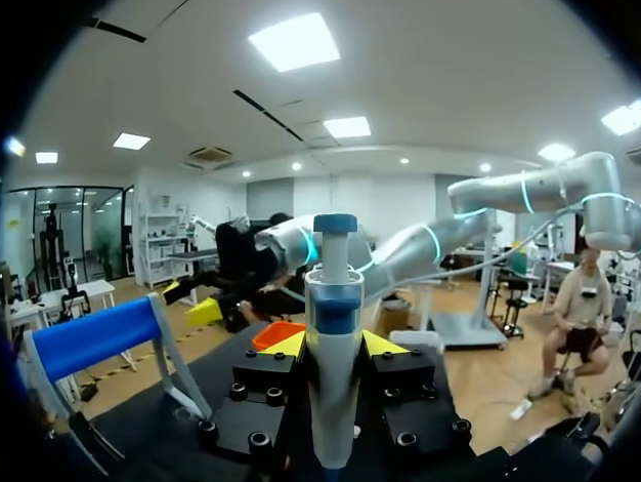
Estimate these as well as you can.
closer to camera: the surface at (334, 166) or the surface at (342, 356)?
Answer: The surface at (342, 356) is closer.
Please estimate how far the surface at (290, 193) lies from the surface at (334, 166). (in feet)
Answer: Approximately 5.3 feet.
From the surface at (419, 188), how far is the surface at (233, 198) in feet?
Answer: It comes to 16.5 feet.
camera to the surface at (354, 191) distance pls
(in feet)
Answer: Its depth is about 17.0 feet.
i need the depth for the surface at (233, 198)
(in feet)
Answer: Somewhere near 19.5 feet.
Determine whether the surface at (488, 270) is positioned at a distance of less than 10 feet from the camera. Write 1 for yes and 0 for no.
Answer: 1
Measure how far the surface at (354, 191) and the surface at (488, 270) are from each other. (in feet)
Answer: I'd say 12.6 feet.
